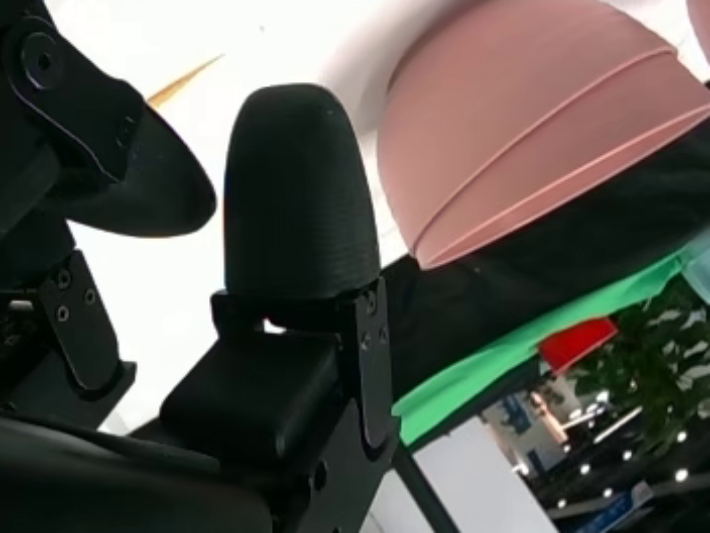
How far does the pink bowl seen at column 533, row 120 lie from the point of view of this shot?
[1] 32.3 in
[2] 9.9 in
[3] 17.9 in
[2] 9.9 in
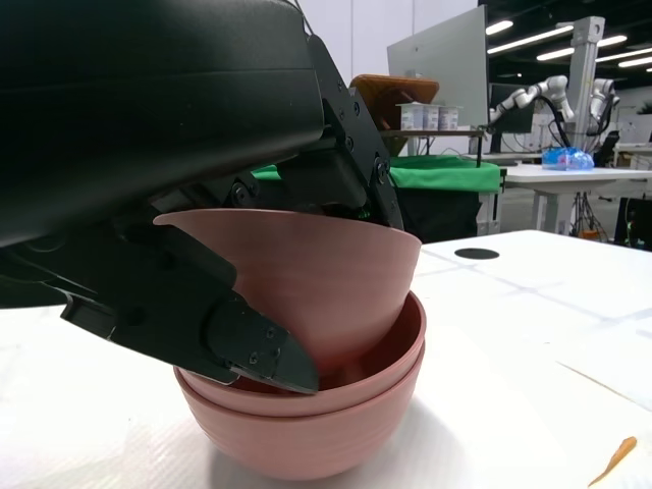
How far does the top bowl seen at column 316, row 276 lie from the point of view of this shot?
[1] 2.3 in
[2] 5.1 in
[2] 5.1 in
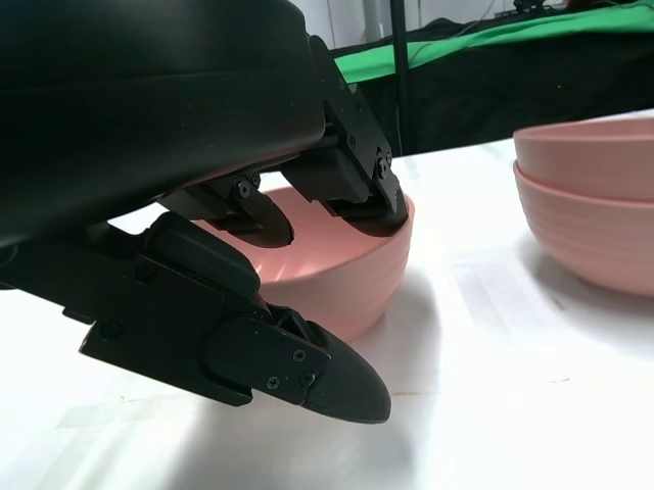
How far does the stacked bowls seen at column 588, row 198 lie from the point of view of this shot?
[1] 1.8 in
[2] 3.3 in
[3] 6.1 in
[3] 6.1 in
